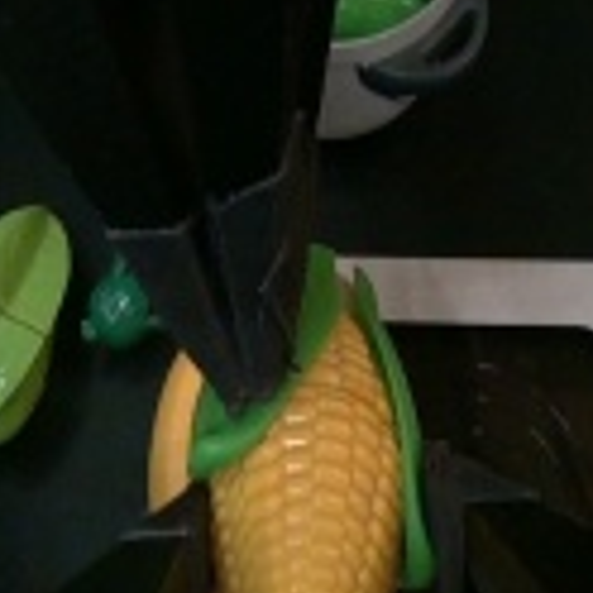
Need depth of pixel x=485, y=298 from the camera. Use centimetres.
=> 27.7
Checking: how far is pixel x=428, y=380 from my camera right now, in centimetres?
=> 27.0
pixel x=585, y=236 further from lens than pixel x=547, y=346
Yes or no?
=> Yes
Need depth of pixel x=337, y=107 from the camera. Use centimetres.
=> 31.6
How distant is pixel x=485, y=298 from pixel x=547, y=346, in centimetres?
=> 2.6
